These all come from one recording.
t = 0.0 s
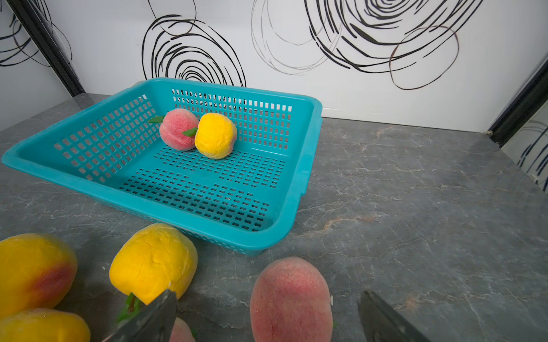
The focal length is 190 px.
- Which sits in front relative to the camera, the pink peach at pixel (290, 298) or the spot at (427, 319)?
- The pink peach at pixel (290, 298)
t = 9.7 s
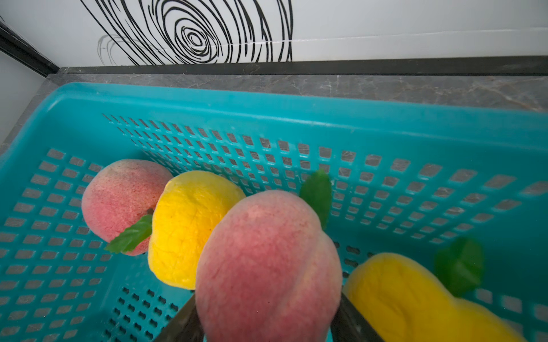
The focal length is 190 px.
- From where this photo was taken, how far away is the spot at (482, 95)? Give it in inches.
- Approx. 6.5 in
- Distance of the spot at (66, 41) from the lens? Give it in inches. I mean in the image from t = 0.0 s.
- Approx. 22.3 in
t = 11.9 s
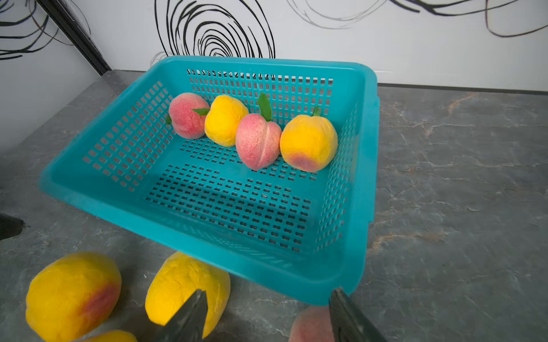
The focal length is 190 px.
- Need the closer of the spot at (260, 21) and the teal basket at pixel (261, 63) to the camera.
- The teal basket at pixel (261, 63)
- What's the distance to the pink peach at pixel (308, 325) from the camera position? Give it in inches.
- Approx. 6.0 in
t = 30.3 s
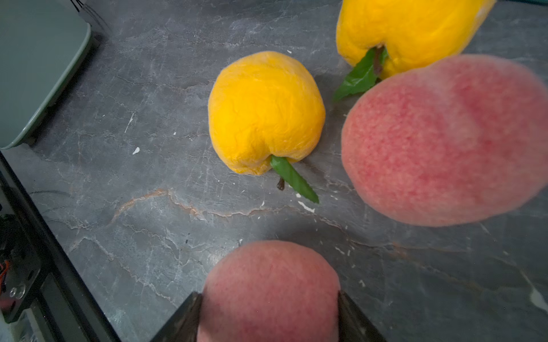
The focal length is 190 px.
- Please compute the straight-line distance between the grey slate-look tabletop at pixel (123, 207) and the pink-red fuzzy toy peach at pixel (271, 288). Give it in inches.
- Approx. 8.2 in
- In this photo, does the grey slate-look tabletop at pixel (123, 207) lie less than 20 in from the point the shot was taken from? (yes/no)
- Yes
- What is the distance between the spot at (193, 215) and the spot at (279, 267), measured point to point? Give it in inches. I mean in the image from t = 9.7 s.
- Approx. 2.9 in
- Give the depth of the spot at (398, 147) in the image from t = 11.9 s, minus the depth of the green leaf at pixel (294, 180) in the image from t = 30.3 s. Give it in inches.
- 6.8 in
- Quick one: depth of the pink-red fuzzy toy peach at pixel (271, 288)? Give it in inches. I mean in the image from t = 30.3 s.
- Approx. 3.0 in
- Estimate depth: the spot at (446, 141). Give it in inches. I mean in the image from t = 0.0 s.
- Approx. 16.1 in
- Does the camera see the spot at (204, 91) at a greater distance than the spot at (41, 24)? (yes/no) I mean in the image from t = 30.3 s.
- No
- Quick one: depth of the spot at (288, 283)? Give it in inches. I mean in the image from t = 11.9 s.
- Approx. 5.1 in
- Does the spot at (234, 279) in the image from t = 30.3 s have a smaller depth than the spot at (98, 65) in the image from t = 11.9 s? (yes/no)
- Yes
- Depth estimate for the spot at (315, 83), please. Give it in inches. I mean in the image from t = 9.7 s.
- Approx. 8.5 in
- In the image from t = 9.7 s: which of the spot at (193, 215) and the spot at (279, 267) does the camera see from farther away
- The spot at (193, 215)
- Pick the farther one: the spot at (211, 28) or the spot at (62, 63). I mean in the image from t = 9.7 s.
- The spot at (62, 63)
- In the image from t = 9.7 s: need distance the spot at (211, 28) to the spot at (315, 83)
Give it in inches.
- Approx. 6.4 in
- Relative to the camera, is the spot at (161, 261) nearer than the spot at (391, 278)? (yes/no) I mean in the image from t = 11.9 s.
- No
